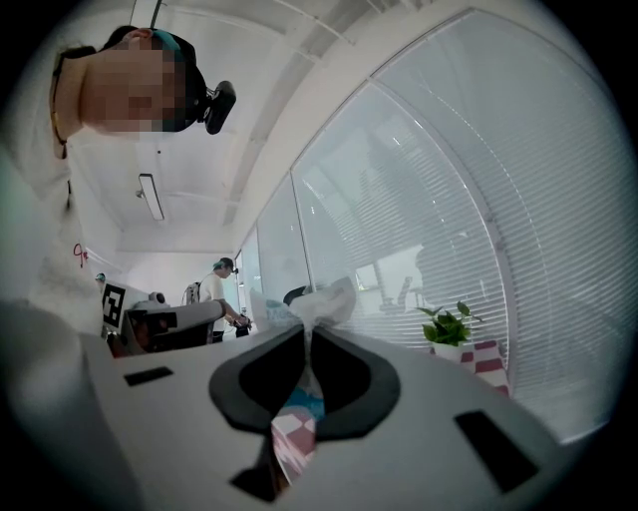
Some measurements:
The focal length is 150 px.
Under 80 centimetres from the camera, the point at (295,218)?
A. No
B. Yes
A
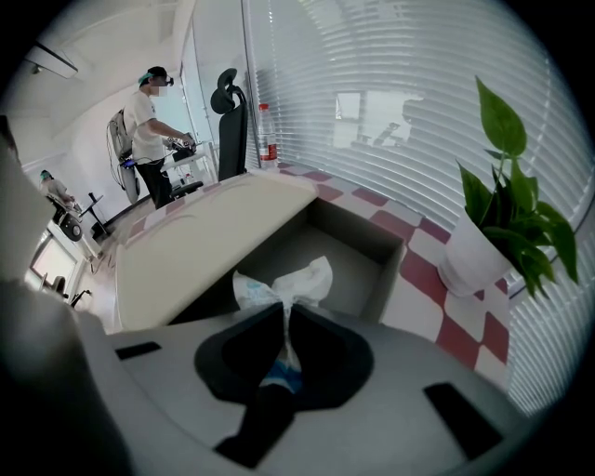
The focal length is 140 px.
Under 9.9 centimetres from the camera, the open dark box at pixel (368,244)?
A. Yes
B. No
B
